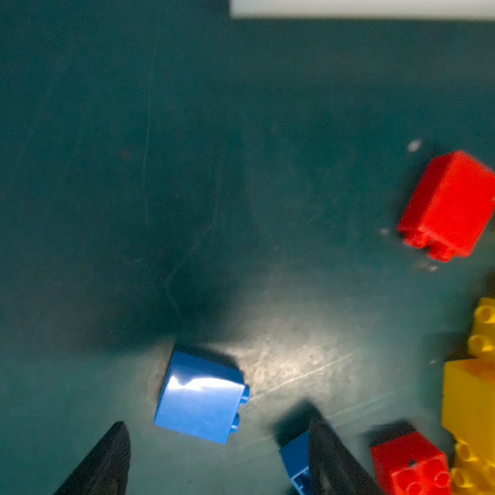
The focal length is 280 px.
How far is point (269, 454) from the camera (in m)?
0.162
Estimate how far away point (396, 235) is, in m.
0.150
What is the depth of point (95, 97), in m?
0.129
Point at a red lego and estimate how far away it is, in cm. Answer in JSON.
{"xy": [449, 205], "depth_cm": 13.5}
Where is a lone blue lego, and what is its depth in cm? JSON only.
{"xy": [201, 396], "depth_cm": 13.7}
